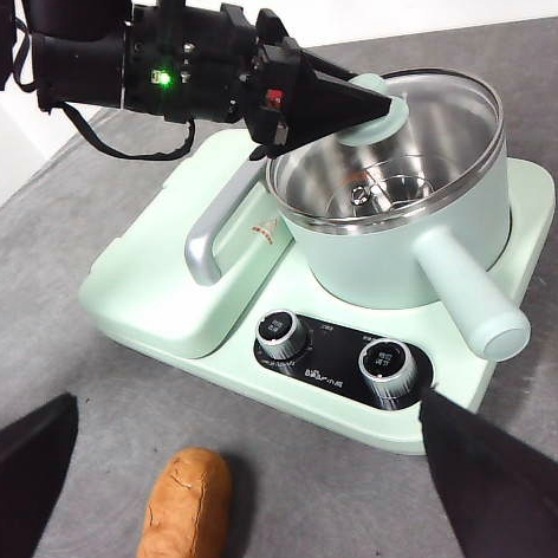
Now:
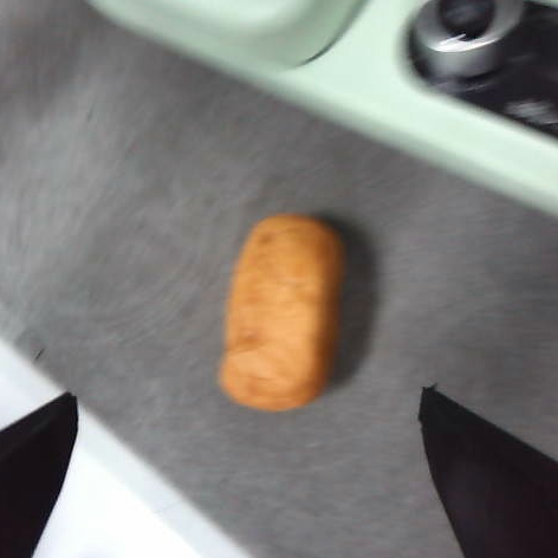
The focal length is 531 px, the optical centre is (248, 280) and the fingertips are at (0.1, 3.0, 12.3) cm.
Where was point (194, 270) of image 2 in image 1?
[138, 498]
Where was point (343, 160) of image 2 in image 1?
[239, 416]
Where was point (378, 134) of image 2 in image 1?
[248, 394]
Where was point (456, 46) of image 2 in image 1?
[274, 342]
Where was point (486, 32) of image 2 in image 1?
[287, 334]
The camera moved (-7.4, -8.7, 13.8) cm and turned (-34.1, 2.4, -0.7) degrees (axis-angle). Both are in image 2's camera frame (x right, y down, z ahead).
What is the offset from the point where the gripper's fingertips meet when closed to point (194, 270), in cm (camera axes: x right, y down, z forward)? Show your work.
In image 1: (138, 498)
Lens distortion: small
With the camera's turn undone = (138, 498) rotated by (34.1, -2.4, 0.7) degrees = (120, 168)
Disparity in y = 168 - 270 = -102 px
Pixels from centre = 168 - 280 = -112 px
Depth = (focal length * move down - pixels from centre * move ahead) / disparity = (531 * (-8.7) - (-112) * 13.8) / (-102) = (-4619.7 - (-1545.6)) / (-102) = -3074.1 / (-102) = 30.1 cm
Right of the camera = (x - centre x) * depth / focal length = (194 - 248) * 30.1 / 531 = -3.1 cm
Down from the camera = (y - centre y) * depth / focal length = (270 - 280) * 30.1 / 531 = -0.6 cm
From the fingertips = (right, down, depth) - fingertips = (-3.1, -0.6, 30.1) - (0.1, 3.0, 12.3) = (-3.2, -3.6, 17.8) cm
Between the fingers? no
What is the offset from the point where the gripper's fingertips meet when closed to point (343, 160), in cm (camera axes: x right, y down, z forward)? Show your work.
In image 1: (239, 416)
Lens distortion: small
With the camera's turn undone = (239, 416) rotated by (34.1, -2.4, 0.7) degrees = (216, 89)
Disparity in x = 216 - 343 = -127 px
Pixels from centre = 216 - 248 = -32 px
Depth = (focal length * move right - pixels from centre * move ahead) / disparity = (531 * (-7.4) - (-32) * 13.8) / (-127) = (-3929.4 - (-441.6)) / (-127) = -3487.8 / (-127) = 27.5 cm
Right of the camera = (x - centre x) * depth / focal length = (343 - 248) * 27.5 / 531 = 4.9 cm
Down from the camera = (y - centre y) * depth / focal length = (160 - 280) * 27.5 / 531 = -6.2 cm
From the fingertips = (right, down, depth) - fingertips = (4.9, -6.2, 27.5) - (0.1, 3.0, 12.3) = (4.8, -9.2, 15.2) cm
Between the fingers? no
